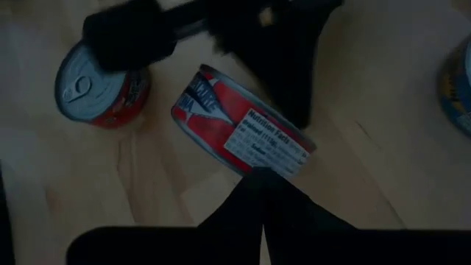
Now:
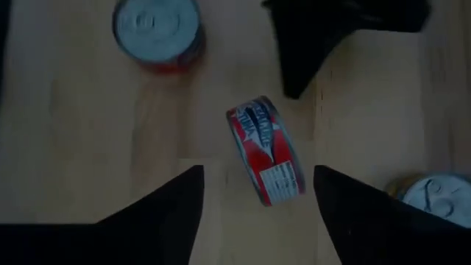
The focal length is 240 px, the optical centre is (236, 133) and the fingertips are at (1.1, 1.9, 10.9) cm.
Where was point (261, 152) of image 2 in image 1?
[211, 120]
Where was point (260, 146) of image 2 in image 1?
[207, 114]
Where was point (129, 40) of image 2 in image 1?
[76, 108]
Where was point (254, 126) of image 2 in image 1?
[191, 99]
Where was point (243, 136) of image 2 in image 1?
[185, 117]
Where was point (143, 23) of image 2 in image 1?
[82, 87]
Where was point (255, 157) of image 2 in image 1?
[206, 131]
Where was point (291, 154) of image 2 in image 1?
[250, 101]
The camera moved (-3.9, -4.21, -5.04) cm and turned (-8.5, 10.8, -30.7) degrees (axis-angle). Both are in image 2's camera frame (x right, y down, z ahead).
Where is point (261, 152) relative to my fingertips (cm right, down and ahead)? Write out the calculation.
Same point in image 1: (211, 120)
Lens distortion: small
Without the rotation = (211, 120) rotated by (8.5, -10.8, 30.7) degrees = (185, 60)
Shift in y = 60 − 152 = -92 px
Pixels from centre = 60 − 133 = -73 px
Depth = (focal length × move down − pixels from centre × move ahead) ÷ shift = (240 × (-4.21) − (-73) × (-5.04)) ÷ (-92) = (-1010.4 − 367.92) ÷ (-92) = -1378.32 ÷ (-92) = 15.0 cm
Right of the camera = (x − centre x) × depth ÷ focal length = (261 − 236) × 15.0 ÷ 240 = 1.6 cm
Down from the camera = (y − centre y) × depth ÷ focal length = (152 − 133) × 15.0 ÷ 240 = 1.2 cm
Offset = (right, down, depth) − fingertips = (1.6, 1.2, 15.0) − (1.1, 1.9, 10.9) = (0.5, -0.7, 4.1) cm
Between the fingers? no
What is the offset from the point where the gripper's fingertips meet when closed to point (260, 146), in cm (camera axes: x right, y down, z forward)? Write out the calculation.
Same point in image 1: (207, 114)
Lens distortion: small
Without the rotation = (207, 114) rotated by (8.5, -10.8, 30.7) degrees = (185, 52)
Shift in y = 52 − 146 = -94 px
Pixels from centre = 52 − 133 = -81 px
Depth = (focal length × move down − pixels from centre × move ahead) ÷ shift = (240 × (-4.21) − (-81) × (-5.04)) ÷ (-94) = (-1010.4 − 408.24) ÷ (-94) = -1418.64 ÷ (-94) = 15.1 cm
Right of the camera = (x − centre x) × depth ÷ focal length = (260 − 236) × 15.1 ÷ 240 = 1.5 cm
Down from the camera = (y − centre y) × depth ÷ focal length = (146 − 133) × 15.1 ÷ 240 = 0.8 cm
Offset = (right, down, depth) − fingertips = (1.5, 0.8, 15.1) − (1.1, 1.9, 10.9) = (0.4, -1.1, 4.2) cm
Between the fingers? no
